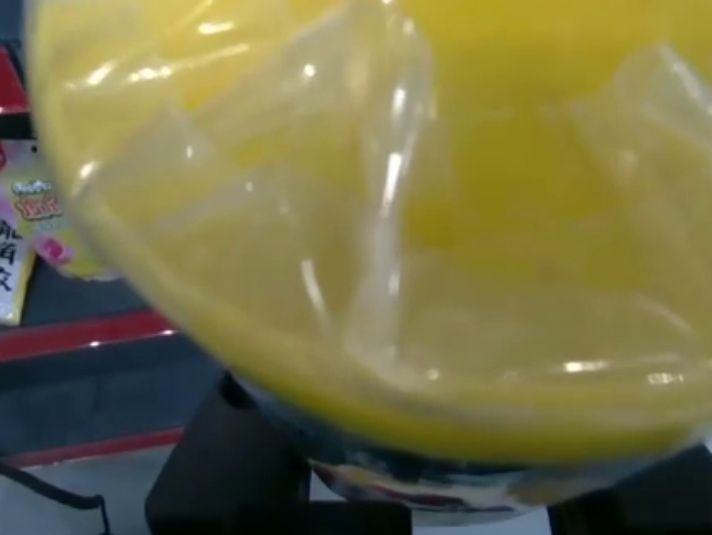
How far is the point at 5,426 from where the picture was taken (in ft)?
3.381

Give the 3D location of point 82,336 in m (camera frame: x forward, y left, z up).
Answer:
(0.724, 0.355, -0.090)

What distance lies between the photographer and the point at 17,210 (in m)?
0.642

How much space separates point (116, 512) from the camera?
1.075 metres

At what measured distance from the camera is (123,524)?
1061 millimetres

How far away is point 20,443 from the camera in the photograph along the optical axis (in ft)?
3.351

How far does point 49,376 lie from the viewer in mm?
1067

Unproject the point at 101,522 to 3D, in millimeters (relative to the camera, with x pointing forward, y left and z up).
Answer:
(1048, 480, -480)

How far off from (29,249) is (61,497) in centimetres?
58.9

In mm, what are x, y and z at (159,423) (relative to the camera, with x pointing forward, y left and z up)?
(1035, 366, -291)

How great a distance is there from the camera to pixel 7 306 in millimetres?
703

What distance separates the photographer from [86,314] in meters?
0.714

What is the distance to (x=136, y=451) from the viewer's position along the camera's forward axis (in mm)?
1104

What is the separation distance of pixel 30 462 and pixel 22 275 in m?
0.521
